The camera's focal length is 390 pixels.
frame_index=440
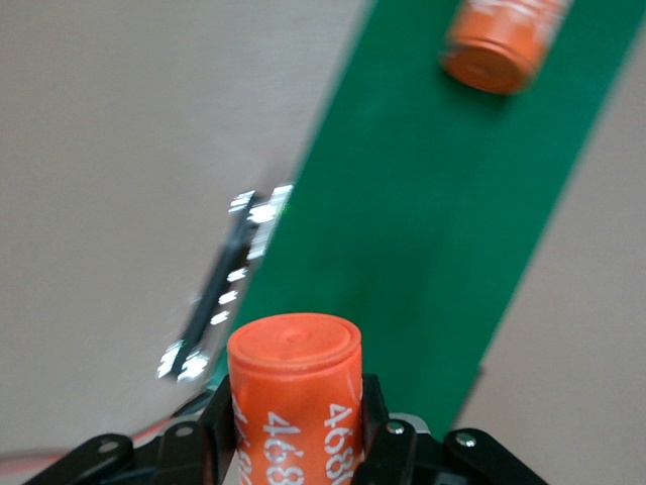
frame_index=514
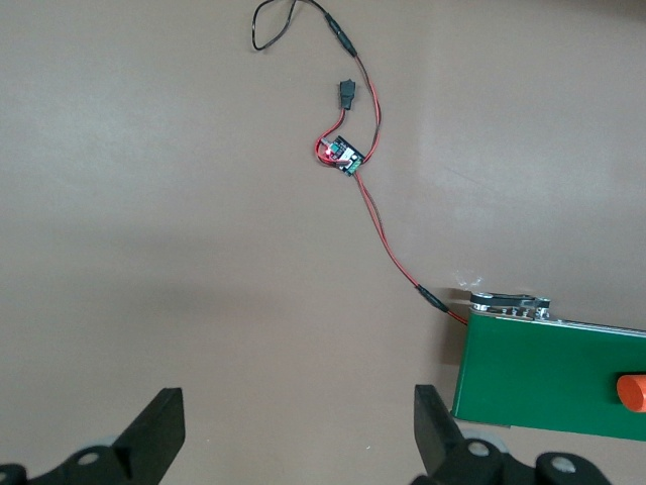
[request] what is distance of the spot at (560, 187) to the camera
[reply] 56 centimetres
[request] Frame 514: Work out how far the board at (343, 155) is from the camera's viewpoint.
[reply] 55 centimetres
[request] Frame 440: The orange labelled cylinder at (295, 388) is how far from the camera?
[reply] 11 centimetres
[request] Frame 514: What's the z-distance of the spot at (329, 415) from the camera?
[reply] 60 centimetres
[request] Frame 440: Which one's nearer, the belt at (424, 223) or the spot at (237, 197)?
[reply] the belt at (424, 223)
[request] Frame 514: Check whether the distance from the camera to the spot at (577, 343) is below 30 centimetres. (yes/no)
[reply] no
